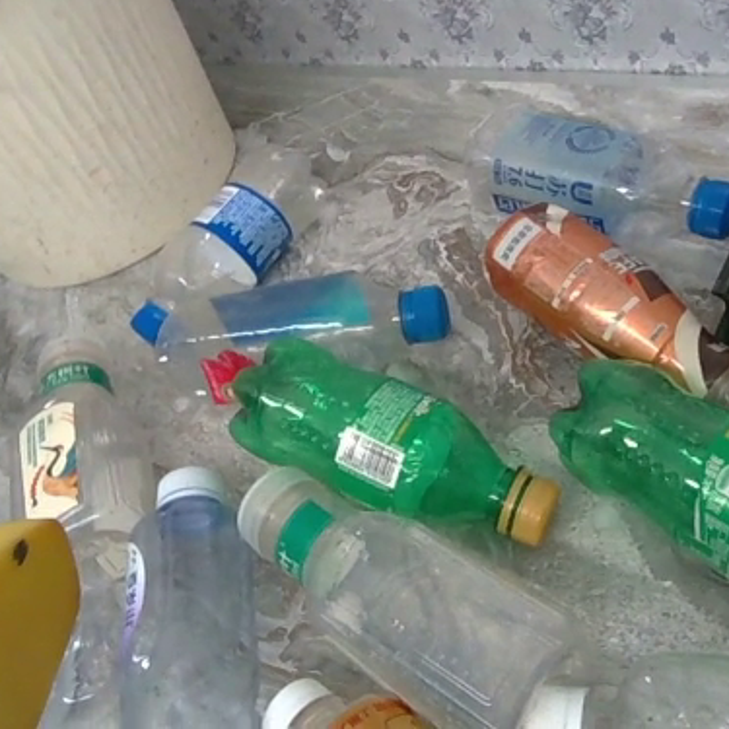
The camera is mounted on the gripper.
Question: To slip past the blue-capped bottle located at (613, 175) without contact, should the gripper travel along the right or left part of the frame?
Answer: Left

Question: As the wrist camera sees it, which direction, left or right, brings the gripper toward contact with the orange bottle located at (560, 271)?
Answer: Right

Question: If an object at the centre and the blue-capped bottle located at (613, 175) were listed from left to right, would the blue-capped bottle located at (613, 175) be listed after or before the centre object?
Answer: After

